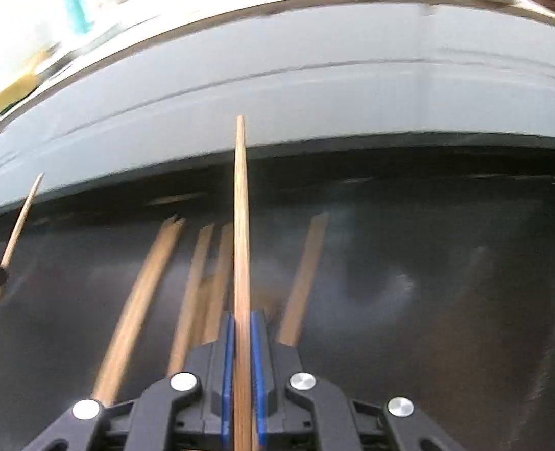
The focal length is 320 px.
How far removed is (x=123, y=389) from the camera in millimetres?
222

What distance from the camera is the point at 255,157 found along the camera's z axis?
0.30 m

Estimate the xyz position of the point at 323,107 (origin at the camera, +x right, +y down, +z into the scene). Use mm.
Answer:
(42, -104, 260)

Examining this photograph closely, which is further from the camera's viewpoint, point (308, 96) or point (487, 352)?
point (308, 96)

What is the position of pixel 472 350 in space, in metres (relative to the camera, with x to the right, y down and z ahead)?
(0.151, 0.090, 0.190)

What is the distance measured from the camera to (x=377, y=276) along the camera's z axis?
0.799 ft

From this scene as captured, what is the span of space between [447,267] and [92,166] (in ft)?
1.28

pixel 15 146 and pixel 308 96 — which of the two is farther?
pixel 15 146

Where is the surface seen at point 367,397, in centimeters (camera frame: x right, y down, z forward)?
(6.6, 11.9, 19.0)

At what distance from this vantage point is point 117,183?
328 mm

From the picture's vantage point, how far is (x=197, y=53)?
0.721 feet

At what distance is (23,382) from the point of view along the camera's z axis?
0.768ft

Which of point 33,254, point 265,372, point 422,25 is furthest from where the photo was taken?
point 33,254

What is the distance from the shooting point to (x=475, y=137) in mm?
255

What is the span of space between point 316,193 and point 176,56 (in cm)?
18.1

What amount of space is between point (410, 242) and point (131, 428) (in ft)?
0.82

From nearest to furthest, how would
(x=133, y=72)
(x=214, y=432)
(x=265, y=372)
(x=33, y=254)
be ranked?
1. (x=214, y=432)
2. (x=265, y=372)
3. (x=133, y=72)
4. (x=33, y=254)

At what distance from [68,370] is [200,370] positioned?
26.4 cm

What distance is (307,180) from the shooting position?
1.019 ft

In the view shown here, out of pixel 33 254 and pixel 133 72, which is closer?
pixel 133 72

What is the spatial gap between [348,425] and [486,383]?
19.1 cm

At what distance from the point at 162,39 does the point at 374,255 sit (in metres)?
0.25

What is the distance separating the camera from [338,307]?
0.23m
